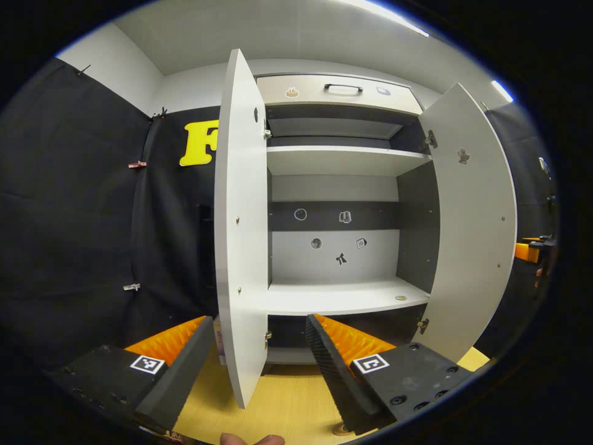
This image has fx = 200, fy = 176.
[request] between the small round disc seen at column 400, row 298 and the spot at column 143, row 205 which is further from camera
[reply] the spot at column 143, row 205
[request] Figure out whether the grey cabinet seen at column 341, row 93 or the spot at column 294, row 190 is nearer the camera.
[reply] the grey cabinet seen at column 341, row 93
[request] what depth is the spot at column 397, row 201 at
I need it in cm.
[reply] 72.0cm
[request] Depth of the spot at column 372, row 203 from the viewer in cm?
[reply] 71.8cm
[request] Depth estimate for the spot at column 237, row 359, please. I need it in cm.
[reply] 20.4cm
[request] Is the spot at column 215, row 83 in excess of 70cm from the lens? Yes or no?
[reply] yes
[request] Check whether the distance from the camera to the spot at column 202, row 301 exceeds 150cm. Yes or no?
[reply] no
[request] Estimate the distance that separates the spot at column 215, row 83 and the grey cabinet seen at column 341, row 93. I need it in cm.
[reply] 113.6cm
